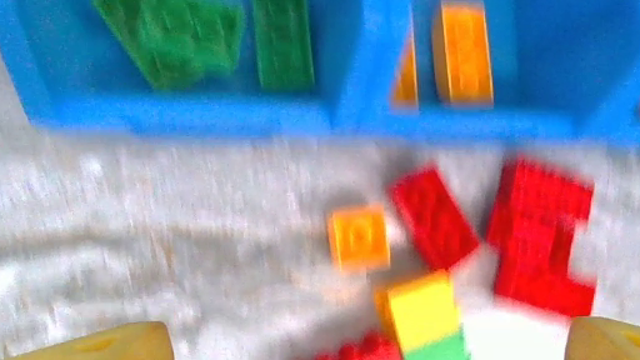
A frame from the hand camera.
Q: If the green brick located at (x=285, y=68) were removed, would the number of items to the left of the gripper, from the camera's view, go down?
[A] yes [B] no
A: [A]
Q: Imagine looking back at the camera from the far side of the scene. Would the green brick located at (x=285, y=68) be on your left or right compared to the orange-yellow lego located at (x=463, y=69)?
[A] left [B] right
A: [B]
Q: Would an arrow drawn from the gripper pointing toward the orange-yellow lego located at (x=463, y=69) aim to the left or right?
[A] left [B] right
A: [B]
